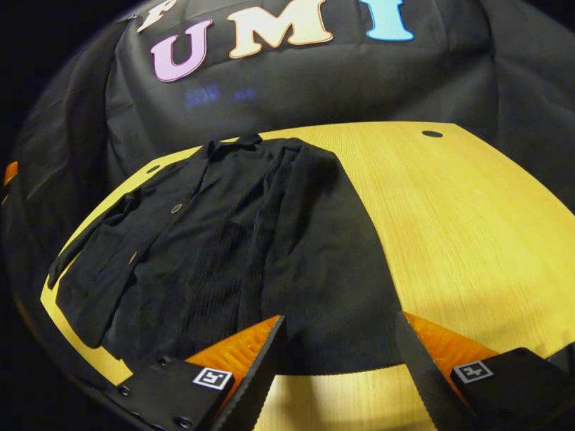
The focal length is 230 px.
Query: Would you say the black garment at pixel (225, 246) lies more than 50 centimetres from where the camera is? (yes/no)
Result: No.
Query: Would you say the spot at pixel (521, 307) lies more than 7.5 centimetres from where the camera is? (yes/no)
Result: Yes.
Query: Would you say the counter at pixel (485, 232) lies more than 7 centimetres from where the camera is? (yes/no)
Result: Yes.
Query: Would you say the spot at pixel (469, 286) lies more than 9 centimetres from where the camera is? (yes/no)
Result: Yes.
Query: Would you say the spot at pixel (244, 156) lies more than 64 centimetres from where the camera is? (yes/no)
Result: No.
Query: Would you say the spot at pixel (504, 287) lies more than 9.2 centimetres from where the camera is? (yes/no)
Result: Yes.
